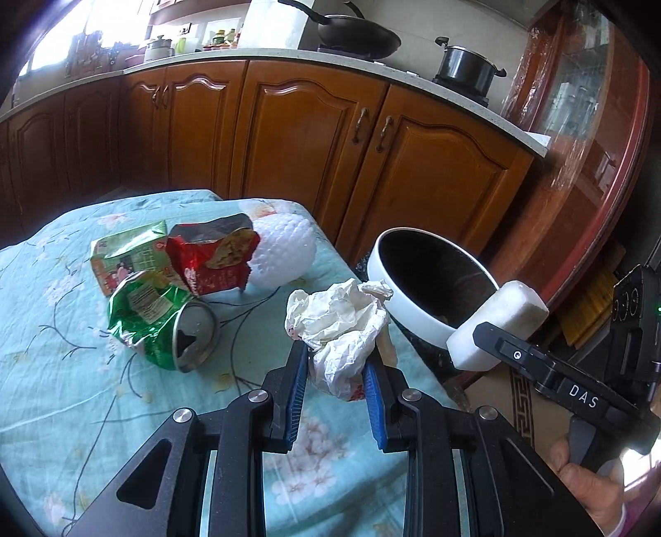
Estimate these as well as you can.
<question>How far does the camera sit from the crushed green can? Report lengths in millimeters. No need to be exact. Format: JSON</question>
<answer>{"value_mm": 148}</answer>
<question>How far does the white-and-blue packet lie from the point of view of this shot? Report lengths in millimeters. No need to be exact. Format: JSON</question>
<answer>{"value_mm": null}</answer>
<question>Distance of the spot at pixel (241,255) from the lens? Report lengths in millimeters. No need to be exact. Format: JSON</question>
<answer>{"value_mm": 192}</answer>
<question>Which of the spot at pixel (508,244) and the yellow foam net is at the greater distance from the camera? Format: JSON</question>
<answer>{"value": null}</answer>
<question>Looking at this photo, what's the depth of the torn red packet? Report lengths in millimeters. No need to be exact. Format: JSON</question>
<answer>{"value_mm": 174}</answer>
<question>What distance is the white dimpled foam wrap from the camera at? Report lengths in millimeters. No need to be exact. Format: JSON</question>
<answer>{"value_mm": 209}</answer>
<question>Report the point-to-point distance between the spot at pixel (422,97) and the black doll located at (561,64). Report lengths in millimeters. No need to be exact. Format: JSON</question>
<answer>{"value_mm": null}</answer>
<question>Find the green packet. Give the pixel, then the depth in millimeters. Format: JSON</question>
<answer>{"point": [123, 252], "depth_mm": 168}</answer>
